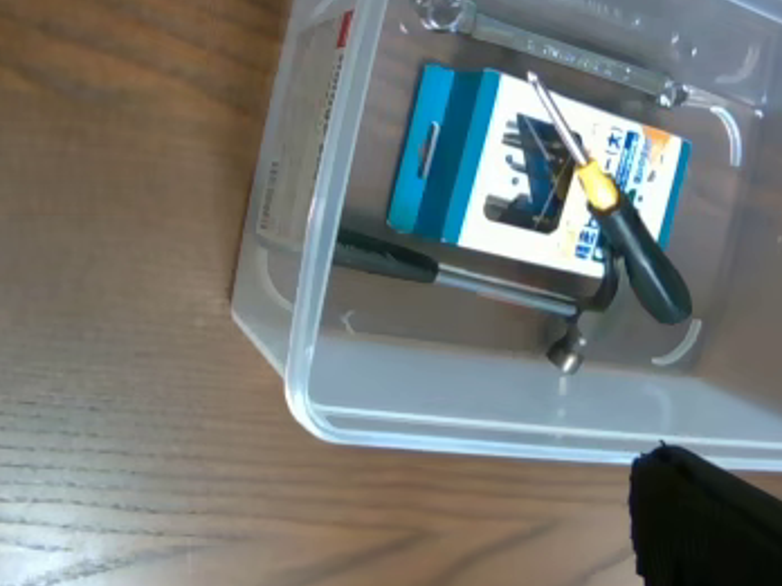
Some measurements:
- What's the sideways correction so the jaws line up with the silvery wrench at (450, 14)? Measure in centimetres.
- 7.5 cm to the right.
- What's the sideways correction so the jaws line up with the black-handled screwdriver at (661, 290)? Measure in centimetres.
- 17.8 cm to the right.
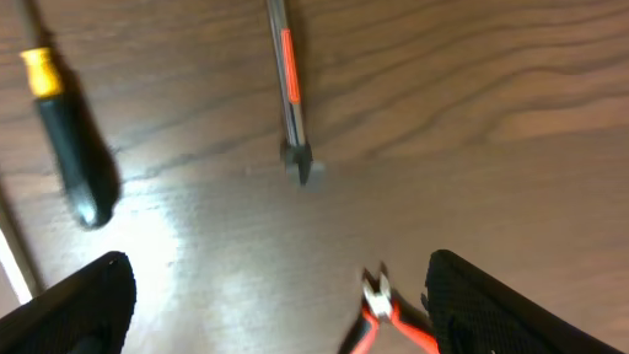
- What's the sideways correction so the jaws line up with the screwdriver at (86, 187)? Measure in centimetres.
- 9.9 cm to the left.
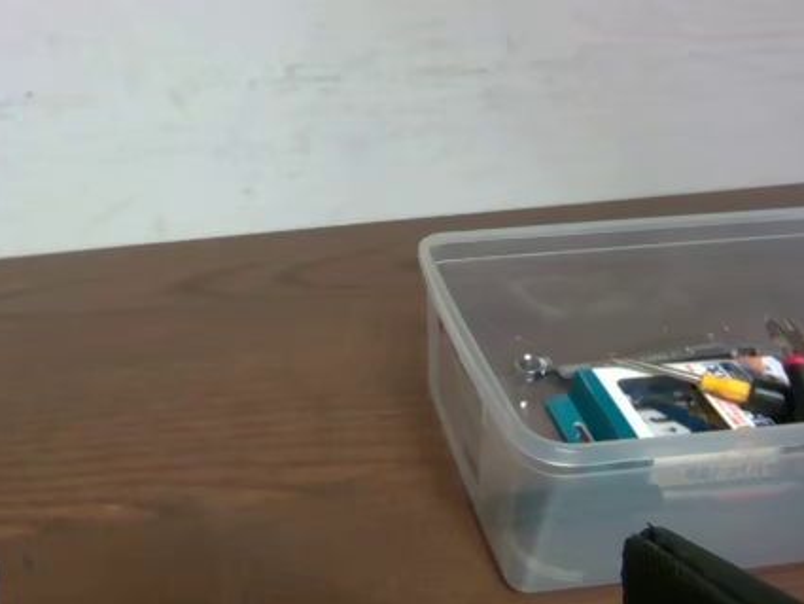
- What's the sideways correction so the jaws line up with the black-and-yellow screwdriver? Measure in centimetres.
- 22.7 cm to the right.
